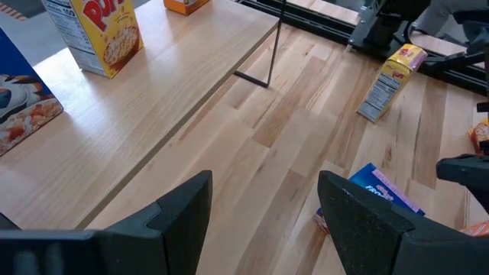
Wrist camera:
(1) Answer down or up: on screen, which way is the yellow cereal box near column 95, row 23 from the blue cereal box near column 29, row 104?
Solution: Up.
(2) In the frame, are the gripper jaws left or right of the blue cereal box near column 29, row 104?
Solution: Right.
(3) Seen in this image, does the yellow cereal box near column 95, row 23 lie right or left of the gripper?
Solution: Left.
